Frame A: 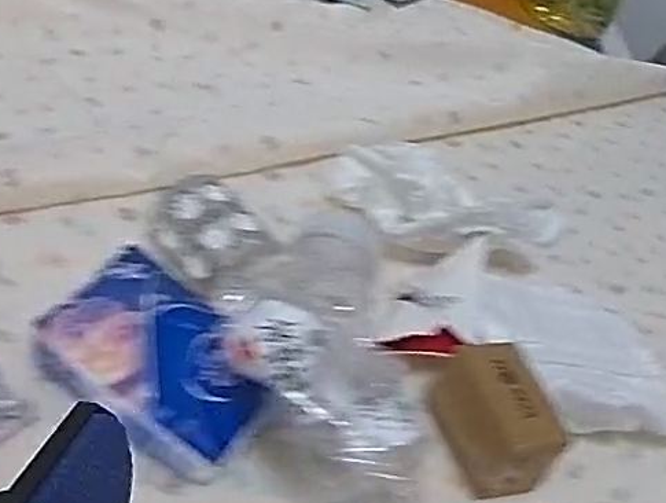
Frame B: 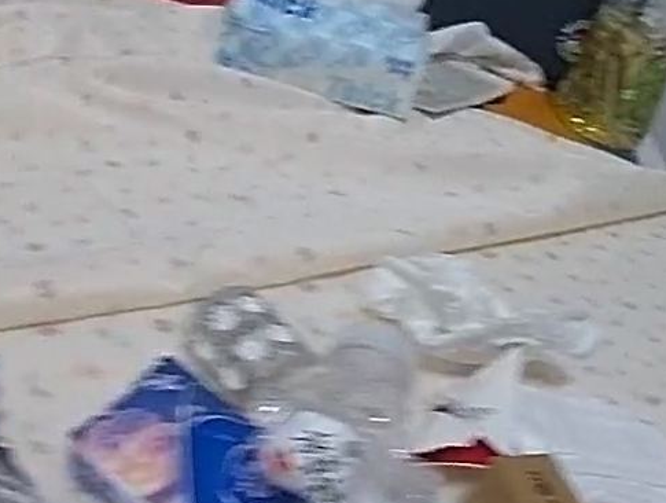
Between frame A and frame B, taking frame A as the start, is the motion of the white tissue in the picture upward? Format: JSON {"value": "no"}
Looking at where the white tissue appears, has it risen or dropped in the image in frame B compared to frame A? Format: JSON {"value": "dropped"}
